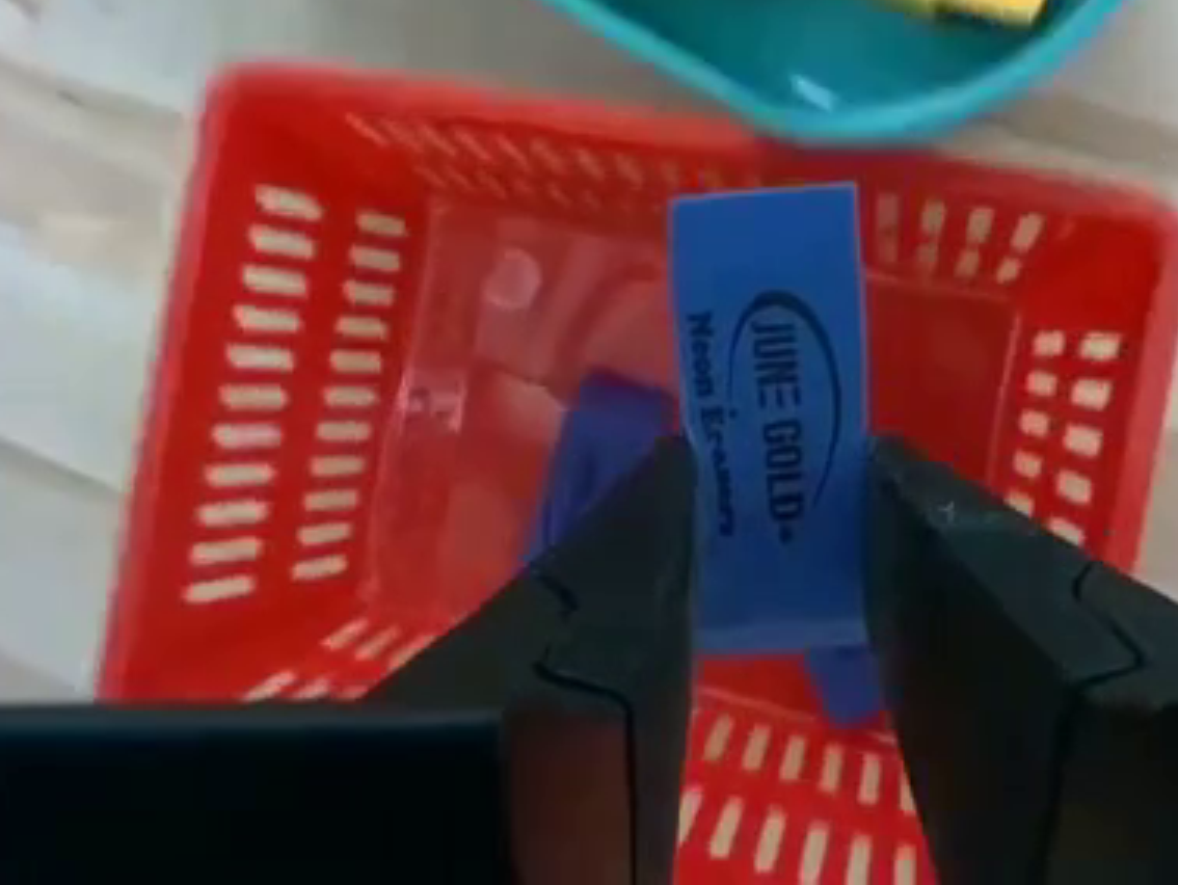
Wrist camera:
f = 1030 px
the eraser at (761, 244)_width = 1.8cm
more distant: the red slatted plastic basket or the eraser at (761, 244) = The red slatted plastic basket
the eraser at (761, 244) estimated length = 4.7cm
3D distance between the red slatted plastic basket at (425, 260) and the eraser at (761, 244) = 13.0cm
